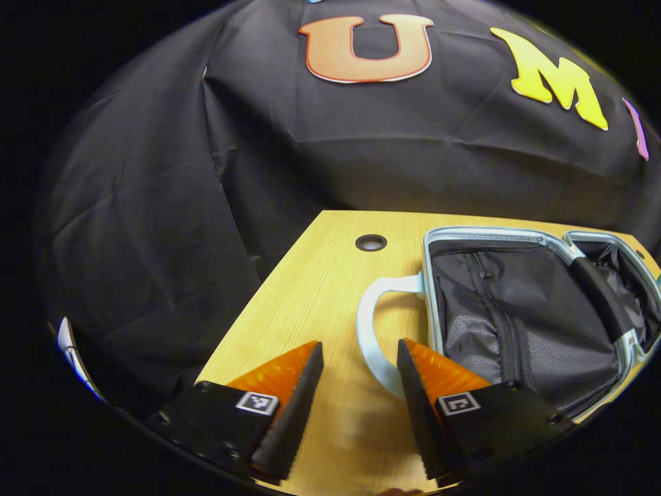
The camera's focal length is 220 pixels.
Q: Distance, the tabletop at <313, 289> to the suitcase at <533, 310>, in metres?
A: 0.248 metres
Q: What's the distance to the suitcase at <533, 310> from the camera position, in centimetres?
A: 13.7 centimetres
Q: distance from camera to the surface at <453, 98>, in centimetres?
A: 27.4 centimetres
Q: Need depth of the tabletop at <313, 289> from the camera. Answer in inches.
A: 10.3 inches
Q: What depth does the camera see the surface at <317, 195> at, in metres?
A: 0.489 metres
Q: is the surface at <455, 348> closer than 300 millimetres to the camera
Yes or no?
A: Yes
